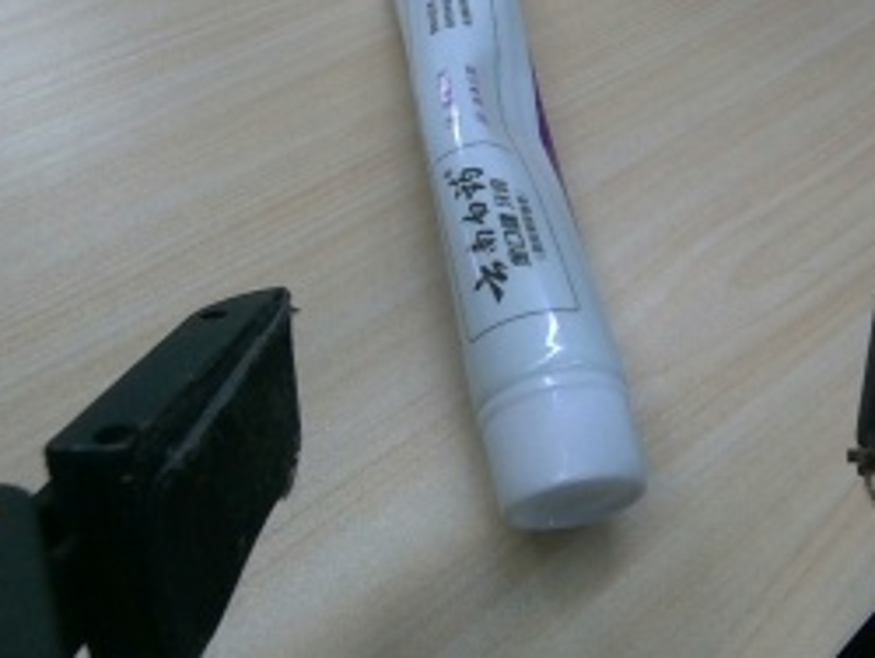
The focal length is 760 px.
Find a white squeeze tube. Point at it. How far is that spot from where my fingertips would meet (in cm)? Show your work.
Where the fingertips would meet: at (586, 323), depth ≈ 11.4 cm
White squeeze tube: at (544, 369), depth ≈ 13.5 cm
Forward = object depth − fingertip depth = 13.5 − 11.4 = 2.1 cm
Right of the fingertips ≈ -0.6 cm
Down from the fingertips ≈ 1.0 cm
Distance = √(forward² + right² + down²) = √(2.1² + (-0.6)² + 1.0²) = 2.4 cm
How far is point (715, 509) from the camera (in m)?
0.15
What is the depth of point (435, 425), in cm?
15.6
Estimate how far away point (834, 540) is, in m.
0.15
